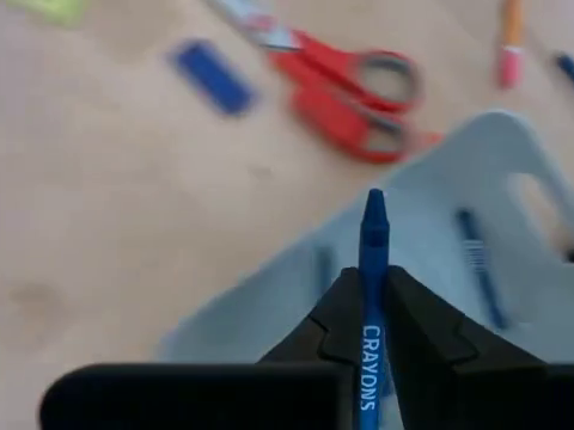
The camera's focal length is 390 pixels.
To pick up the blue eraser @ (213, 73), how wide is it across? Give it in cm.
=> 2.4
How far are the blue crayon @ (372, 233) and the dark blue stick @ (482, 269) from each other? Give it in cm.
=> 19.0
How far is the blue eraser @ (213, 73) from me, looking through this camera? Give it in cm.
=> 22.7
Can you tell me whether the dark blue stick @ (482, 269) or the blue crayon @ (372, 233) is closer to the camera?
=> blue crayon
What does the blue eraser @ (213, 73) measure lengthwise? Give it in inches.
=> 2.1
